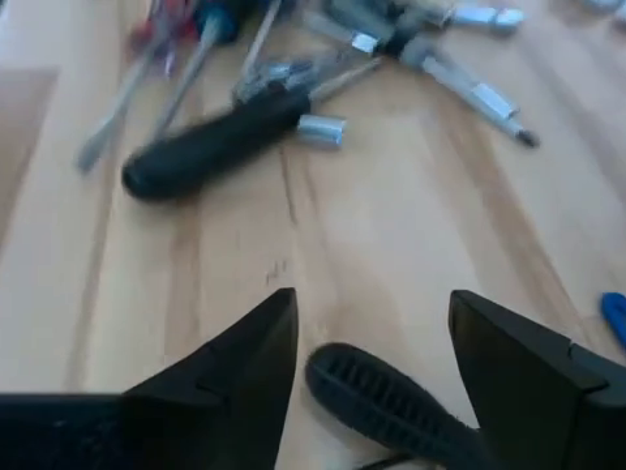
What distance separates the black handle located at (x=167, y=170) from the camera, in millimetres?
Its depth is about 198 mm.

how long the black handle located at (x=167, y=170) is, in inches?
Approximately 4.4 in.

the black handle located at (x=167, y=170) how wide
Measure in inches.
1.1 in, roughly.

